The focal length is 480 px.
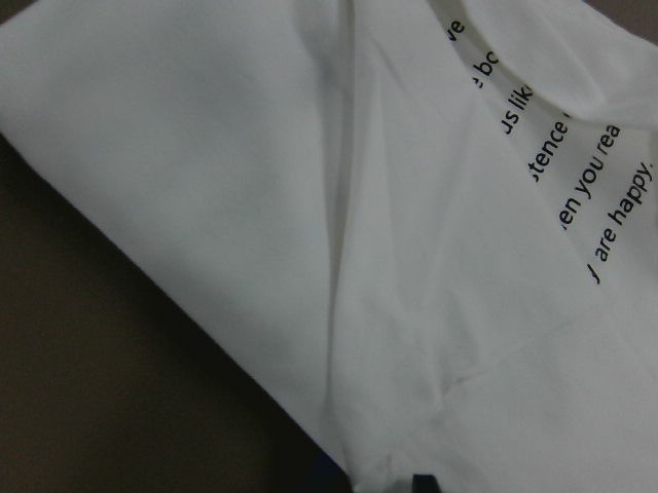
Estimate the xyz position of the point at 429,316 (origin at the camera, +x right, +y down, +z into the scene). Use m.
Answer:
(0.038, 0.028, 0.182)

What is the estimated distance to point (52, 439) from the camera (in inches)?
6.61

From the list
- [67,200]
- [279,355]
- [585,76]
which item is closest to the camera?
[279,355]

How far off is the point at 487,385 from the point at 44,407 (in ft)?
0.533

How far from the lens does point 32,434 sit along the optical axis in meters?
0.167

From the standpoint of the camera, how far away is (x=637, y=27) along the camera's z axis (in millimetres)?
266

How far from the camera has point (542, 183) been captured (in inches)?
8.50

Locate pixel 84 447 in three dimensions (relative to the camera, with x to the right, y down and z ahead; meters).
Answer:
(-0.087, 0.072, 0.169)

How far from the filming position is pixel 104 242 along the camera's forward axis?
18.8 cm

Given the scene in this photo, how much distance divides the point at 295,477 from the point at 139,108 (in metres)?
0.148

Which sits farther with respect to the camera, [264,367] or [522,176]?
[522,176]

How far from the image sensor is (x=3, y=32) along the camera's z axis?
0.558 ft

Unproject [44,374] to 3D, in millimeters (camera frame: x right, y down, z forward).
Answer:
(-104, 47, 173)

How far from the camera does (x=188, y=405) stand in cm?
17.7

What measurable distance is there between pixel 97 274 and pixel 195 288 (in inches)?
1.86

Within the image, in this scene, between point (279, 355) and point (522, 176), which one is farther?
point (522, 176)

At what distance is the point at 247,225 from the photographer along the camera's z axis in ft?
0.565

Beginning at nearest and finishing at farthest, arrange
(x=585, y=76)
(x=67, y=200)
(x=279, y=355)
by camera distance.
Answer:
(x=279, y=355) → (x=67, y=200) → (x=585, y=76)

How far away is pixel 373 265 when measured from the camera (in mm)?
179

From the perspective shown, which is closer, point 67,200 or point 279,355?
point 279,355

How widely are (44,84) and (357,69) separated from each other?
119 mm

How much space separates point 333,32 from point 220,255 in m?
0.109

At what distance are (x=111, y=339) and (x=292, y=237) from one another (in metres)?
0.079
